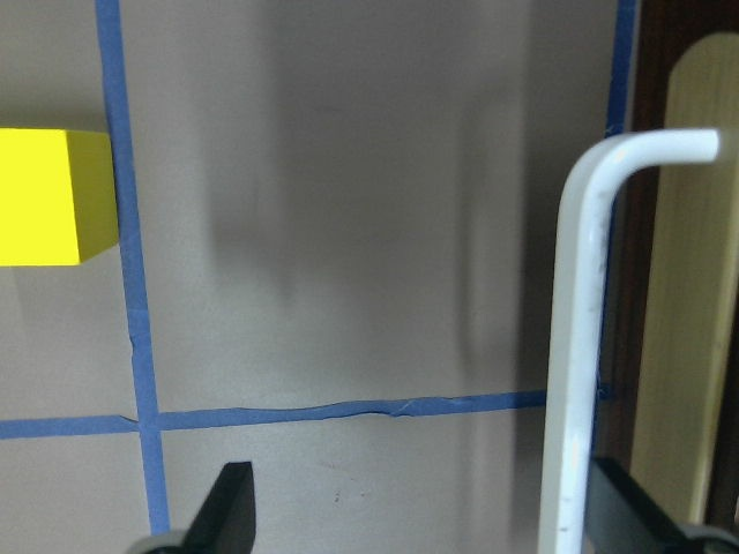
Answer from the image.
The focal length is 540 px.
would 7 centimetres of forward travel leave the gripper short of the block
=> No
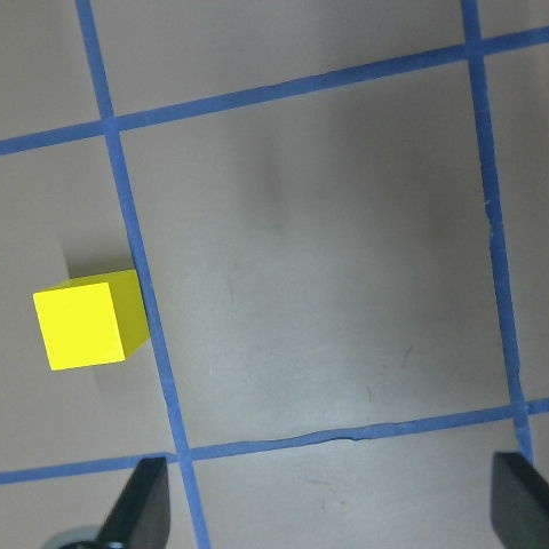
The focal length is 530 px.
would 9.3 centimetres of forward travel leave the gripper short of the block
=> Yes
